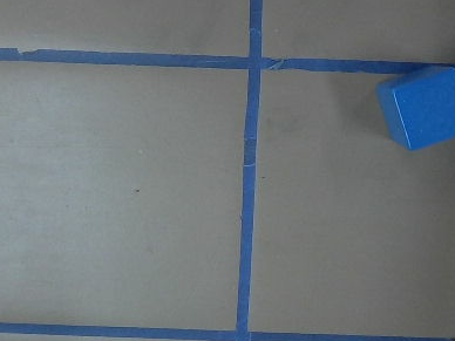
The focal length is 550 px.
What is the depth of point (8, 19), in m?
0.432
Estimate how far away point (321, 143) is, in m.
0.449
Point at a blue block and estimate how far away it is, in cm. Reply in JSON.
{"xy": [423, 102], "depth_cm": 39.4}
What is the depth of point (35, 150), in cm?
45.1
